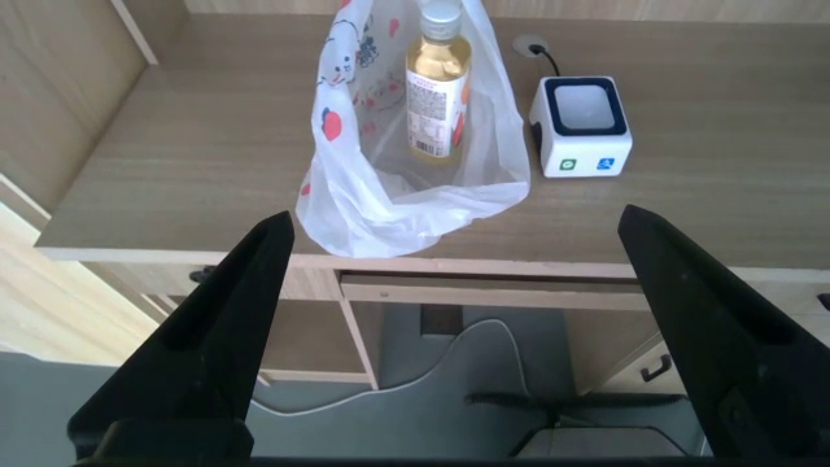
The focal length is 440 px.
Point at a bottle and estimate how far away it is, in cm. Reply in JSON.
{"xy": [438, 56], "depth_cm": 42.2}
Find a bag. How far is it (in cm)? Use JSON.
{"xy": [381, 203], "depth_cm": 36.9}
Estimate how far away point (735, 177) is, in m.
0.530
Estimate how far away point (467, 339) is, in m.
1.148
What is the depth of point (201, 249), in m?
0.470
